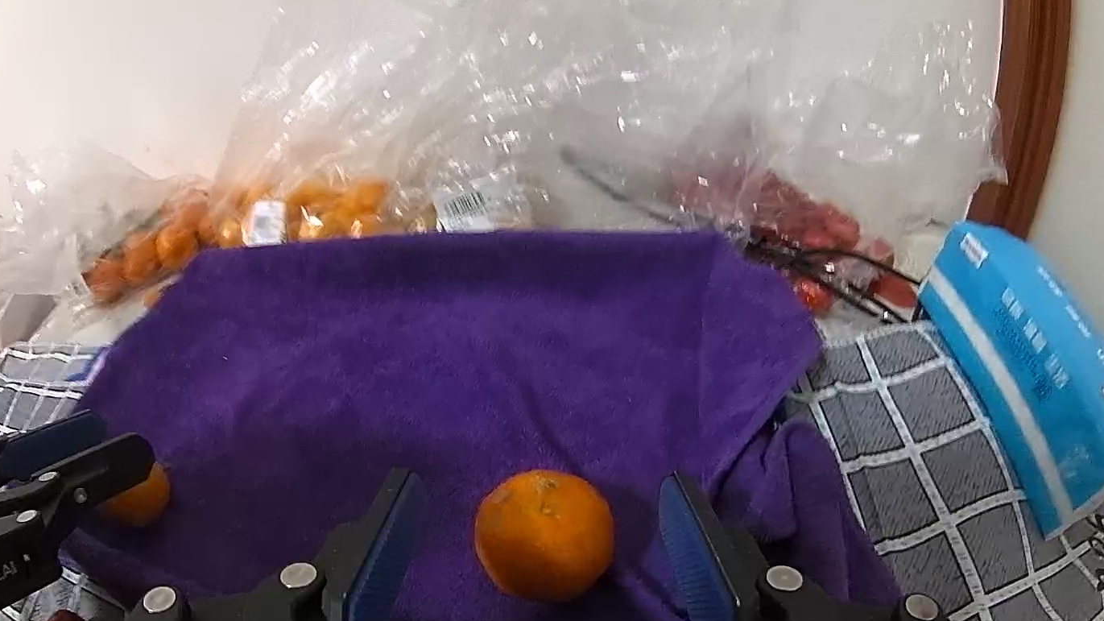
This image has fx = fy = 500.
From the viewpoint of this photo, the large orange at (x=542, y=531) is 133 millimetres away.
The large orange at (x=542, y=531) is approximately 41 millimetres in width.
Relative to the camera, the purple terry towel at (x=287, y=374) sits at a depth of 228 millimetres.
